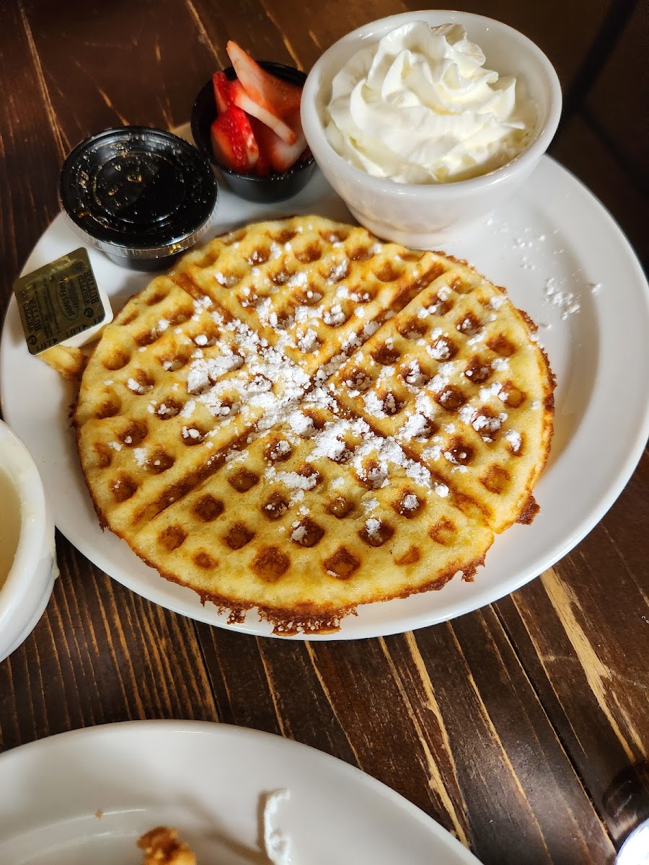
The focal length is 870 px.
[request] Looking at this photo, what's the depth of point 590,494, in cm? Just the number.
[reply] 30.9
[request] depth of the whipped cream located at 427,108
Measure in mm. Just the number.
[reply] 332
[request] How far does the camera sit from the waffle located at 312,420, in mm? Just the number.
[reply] 326
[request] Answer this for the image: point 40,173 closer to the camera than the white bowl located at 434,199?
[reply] no
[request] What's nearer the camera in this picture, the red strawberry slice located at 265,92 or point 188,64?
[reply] red strawberry slice located at 265,92
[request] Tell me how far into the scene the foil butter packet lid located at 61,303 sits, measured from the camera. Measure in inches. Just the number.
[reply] 13.2
